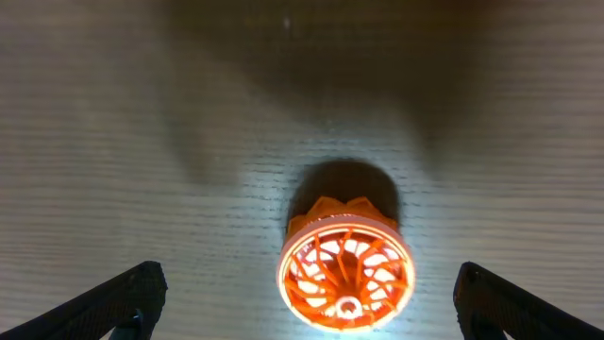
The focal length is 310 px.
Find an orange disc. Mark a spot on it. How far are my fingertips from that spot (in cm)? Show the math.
Where the fingertips would meet: pixel (300, 279), depth ≈ 9.5 cm
Orange disc: pixel (344, 268), depth ≈ 11.0 cm
Ahead = object depth - fingertip depth = 11.0 - 9.5 = 1.5 cm
Right of the fingertips ≈ 1.6 cm
Down from the fingertips ≈ 0.1 cm
Distance = √(ahead² + right² + down²) = √(1.5² + 1.6² + 0.1²) = 2.2 cm
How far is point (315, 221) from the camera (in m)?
0.11
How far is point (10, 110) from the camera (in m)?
0.12
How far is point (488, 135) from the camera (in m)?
0.12
